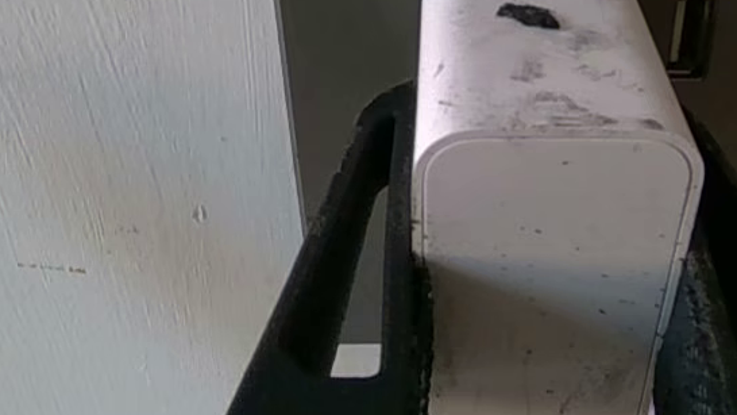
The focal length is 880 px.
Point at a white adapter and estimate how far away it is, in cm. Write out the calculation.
Position in the image: (554, 146)
Endpoints: (413, 212), (694, 212)
Apparent size = 694 - 413 = 281 px
Physical size ~ 3.0 cm
Depth = focal length * physical size / apparent size = 880 * 3.0 / 281 = 9.4 cm
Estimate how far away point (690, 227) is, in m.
0.096
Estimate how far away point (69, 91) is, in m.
0.154
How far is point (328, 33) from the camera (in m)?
0.141
